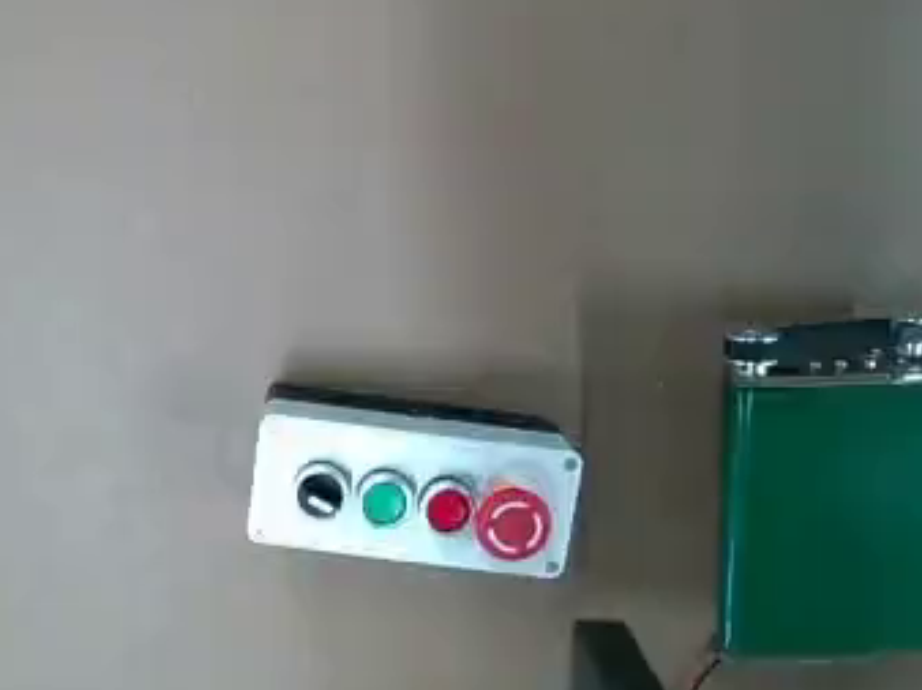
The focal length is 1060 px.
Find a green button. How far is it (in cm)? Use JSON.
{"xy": [383, 497], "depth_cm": 54.6}
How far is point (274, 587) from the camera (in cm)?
63.4
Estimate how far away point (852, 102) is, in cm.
59.2
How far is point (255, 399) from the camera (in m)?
0.615
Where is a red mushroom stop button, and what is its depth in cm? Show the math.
Pixel: (516, 522)
Edge pixels: (480, 508), (546, 541)
Size in pixels = √((546 − 480)² + (541 − 508)²) = 74 px
Physical size ≈ 3.8 cm
Distance = focal length × physical size ÷ size in pixels = 1060 × 3.8 ÷ 74 = 54.4 cm
